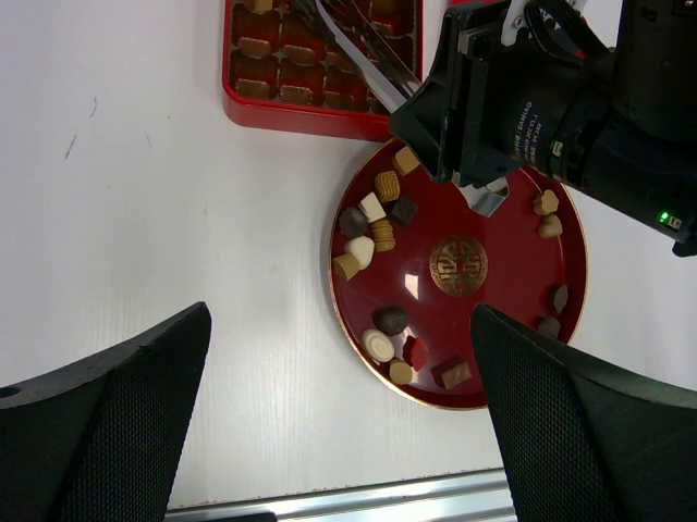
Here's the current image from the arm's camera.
**Question:** What lateral offset separates the red plate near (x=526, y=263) from the gripper's fingertips (centimeters)?
**Answer:** right 20.8

**Question:** What lateral offset separates the chocolate near (x=352, y=220) from the gripper's fingertips (centimeters)?
**Answer:** right 0.8

**Question:** From this vantage point, how far off is the red plate (centimeters)?
**Answer:** 48.9

**Question:** What's the depth of the chocolate near (x=352, y=220) in this frame (centimeters)?
**Answer:** 41.4

